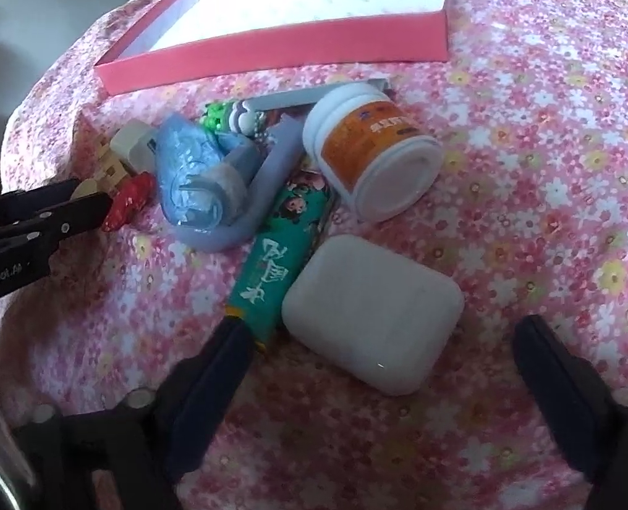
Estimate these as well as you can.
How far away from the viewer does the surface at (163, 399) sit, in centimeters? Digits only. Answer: 7.9
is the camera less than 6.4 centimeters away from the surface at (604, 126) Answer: no
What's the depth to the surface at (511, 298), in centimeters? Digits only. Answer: 12.2
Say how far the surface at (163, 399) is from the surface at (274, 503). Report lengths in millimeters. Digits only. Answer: 63
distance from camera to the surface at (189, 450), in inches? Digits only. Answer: 2.9
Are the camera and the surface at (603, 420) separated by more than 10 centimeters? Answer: no
